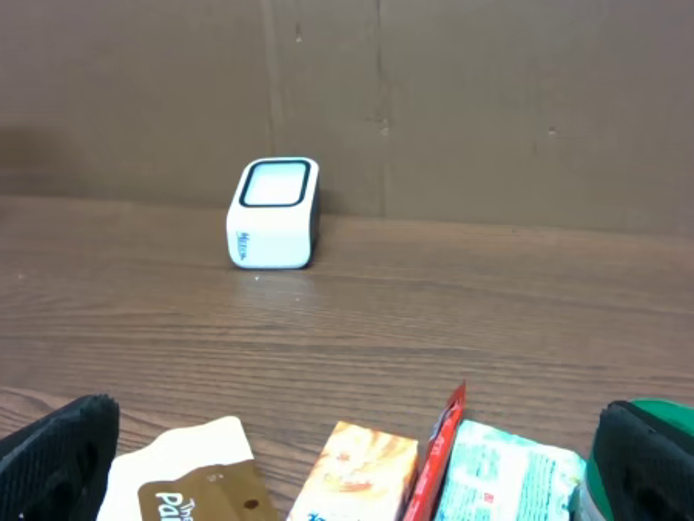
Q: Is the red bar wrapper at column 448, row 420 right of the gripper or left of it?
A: right
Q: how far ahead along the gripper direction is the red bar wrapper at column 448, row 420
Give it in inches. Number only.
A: 6.2
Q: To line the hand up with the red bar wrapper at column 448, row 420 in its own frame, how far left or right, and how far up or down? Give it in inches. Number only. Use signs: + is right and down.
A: 2.1, 5.9
